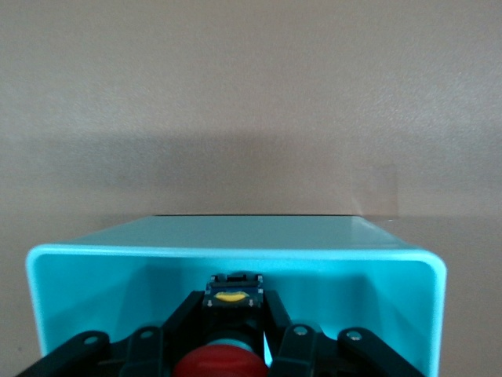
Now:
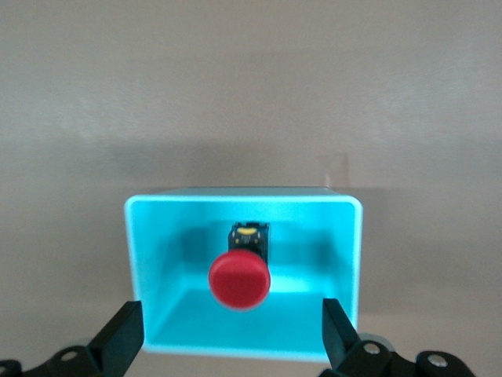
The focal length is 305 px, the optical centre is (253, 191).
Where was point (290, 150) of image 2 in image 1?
[309, 160]
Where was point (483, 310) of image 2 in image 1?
out of view
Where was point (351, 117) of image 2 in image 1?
[403, 110]
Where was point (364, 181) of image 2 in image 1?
[421, 208]
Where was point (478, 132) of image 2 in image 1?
out of view
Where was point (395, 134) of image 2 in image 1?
[473, 136]
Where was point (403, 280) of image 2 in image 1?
[479, 354]
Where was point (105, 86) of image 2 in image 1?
[37, 66]
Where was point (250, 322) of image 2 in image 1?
out of view
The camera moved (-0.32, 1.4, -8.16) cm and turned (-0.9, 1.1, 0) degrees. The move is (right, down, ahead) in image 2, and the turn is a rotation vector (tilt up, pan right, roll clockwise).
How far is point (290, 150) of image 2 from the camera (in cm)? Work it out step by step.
Match in image 1: (309, 160)
Lens distortion: small
Corrected for the turn = (309, 160) rotated by (0.9, -1.1, 0) degrees = (303, 155)
Shift in x = 303 - 290 = 13 px
Pixels from centre = 303 - 253 = 50 px
Depth = (focal length * move right - pixels from centre * move ahead) / shift = (305 * (-0.32) - 50 * (-8.16)) / 13 = (-97.6 - (-408)) / 13 = 310.4 / 13 = 23.9 cm
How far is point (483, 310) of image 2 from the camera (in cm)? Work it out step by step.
Match in image 1: out of view, so can't triangulate
Depth: about 25.1 cm
